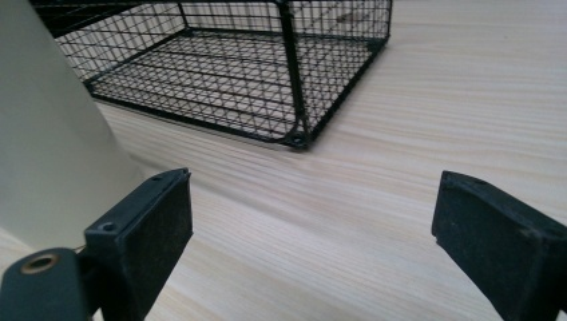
what depth is pixel (x=452, y=276) at
Options: 0.039 metres | 0.135 metres | 0.072 metres | 0.021 metres
Answer: 0.135 metres
what depth is pixel (x=129, y=222) at
Options: 0.102 metres | 0.063 metres | 0.038 metres | 0.023 metres
Answer: 0.063 metres
what depth is pixel (x=254, y=278) at
Options: 0.149 metres | 0.091 metres
Answer: 0.149 metres
what depth is pixel (x=150, y=91) at
Options: 0.324 metres | 0.201 metres
Answer: 0.324 metres
